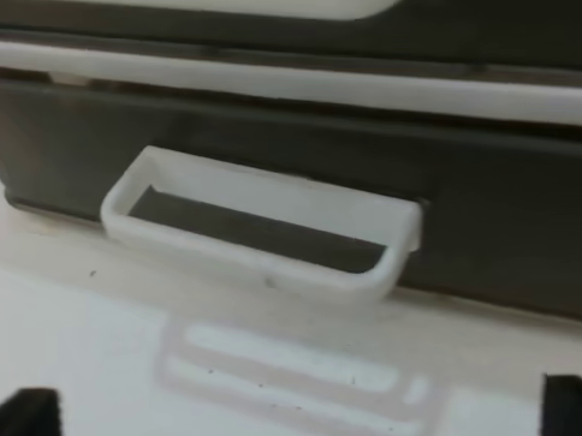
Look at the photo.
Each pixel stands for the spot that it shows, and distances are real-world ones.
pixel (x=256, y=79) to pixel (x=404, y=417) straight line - 0.12m
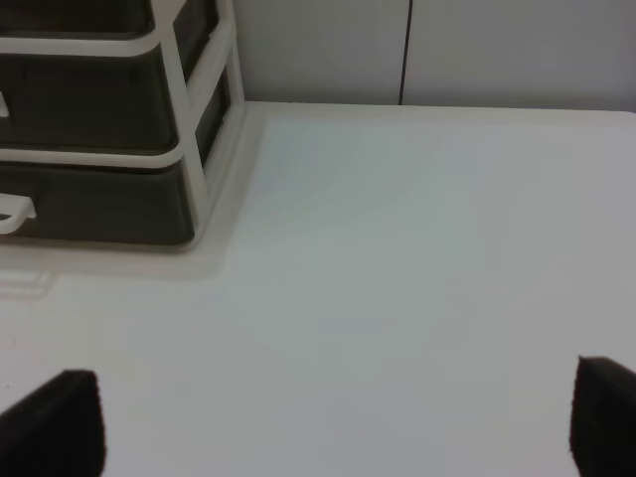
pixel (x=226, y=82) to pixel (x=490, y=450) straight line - 0.43m
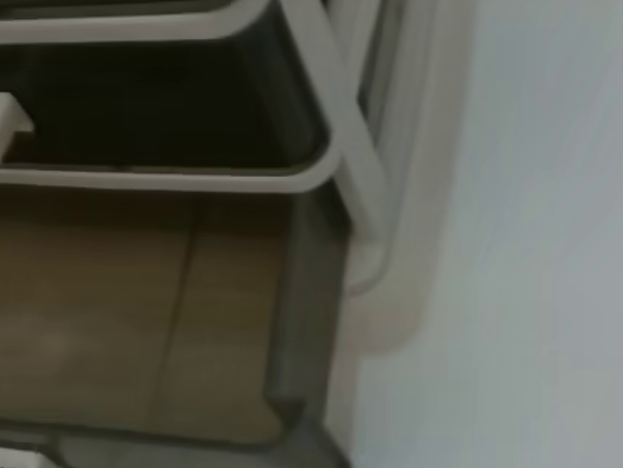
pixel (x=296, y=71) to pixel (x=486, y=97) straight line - 0.20m
